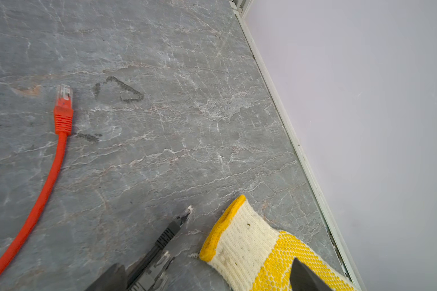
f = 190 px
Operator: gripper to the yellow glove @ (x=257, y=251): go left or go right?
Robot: right
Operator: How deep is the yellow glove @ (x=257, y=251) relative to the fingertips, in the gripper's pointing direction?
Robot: ~0.071m
